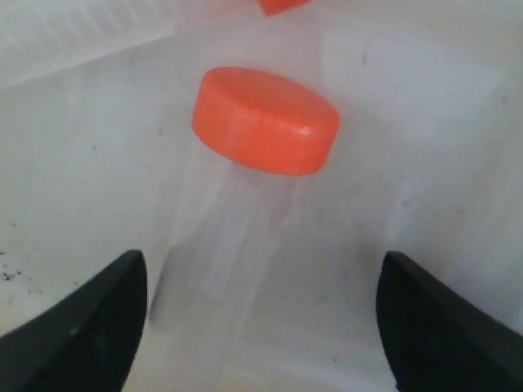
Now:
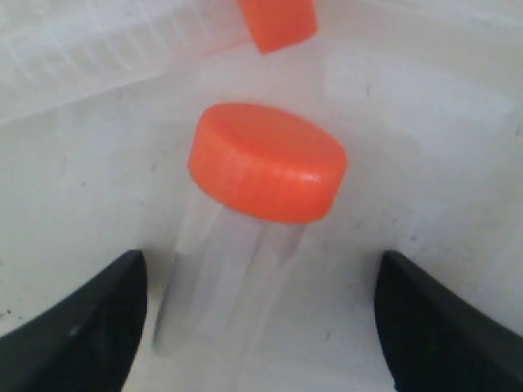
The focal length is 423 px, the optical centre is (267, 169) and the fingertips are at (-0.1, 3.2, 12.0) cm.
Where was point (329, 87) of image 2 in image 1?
[325, 56]
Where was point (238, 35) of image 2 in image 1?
[245, 1]
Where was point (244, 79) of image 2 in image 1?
[249, 46]
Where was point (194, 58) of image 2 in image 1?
[203, 22]
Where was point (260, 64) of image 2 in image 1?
[263, 31]
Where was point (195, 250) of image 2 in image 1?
[195, 207]
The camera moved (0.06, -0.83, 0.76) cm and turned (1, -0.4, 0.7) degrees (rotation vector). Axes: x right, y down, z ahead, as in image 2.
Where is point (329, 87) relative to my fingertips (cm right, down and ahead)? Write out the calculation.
Same point in image 1: (325, 56)
Lens distortion: small
Corrected for the turn = (325, 56) rotated by (-1, 0.4, -0.7) degrees = (326, 63)
Parallax in y = 63 - 87 = -24 px
Pixels from centre = 63 - 169 = -106 px
Depth = (focal length * move down - pixels from centre * move ahead) / parallax = (423 * (-0.83) - (-106) * 0.76) / (-24) = (-351.09 - (-80.56)) / (-24) = -270.53 / (-24) = 11.3 cm
Right of the camera = (x - centre x) * depth / focal length = (329 - 267) * 11.3 / 423 = 1.7 cm
Down from the camera = (y - centre y) * depth / focal length = (87 - 169) * 11.3 / 423 = -2.2 cm
Offset = (right, down, depth) - fingertips = (1.7, -2.2, 11.3) - (-0.1, 3.2, 12.0) = (1.8, -5.4, -0.7) cm
Is that point where the fingertips would close? no
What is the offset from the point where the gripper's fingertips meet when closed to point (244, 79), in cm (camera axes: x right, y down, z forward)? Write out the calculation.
Same point in image 1: (249, 46)
Lens distortion: small
Corrected for the turn = (249, 46) rotated by (-1, 0.4, -0.7) degrees = (251, 54)
Parallax in y = 54 - 79 = -25 px
Pixels from centre = 54 - 169 = -115 px
Depth = (focal length * move down - pixels from centre * move ahead) / parallax = (423 * (-0.83) - (-115) * 0.76) / (-25) = (-351.09 - (-87.4)) / (-25) = -263.69 / (-25) = 10.5 cm
Right of the camera = (x - centre x) * depth / focal length = (244 - 267) * 10.5 / 423 = -0.6 cm
Down from the camera = (y - centre y) * depth / focal length = (79 - 169) * 10.5 / 423 = -2.2 cm
Offset = (right, down, depth) - fingertips = (-0.6, -2.2, 10.5) - (-0.1, 3.2, 12.0) = (-0.5, -5.4, -1.5) cm
Is that point where the fingertips would close? no
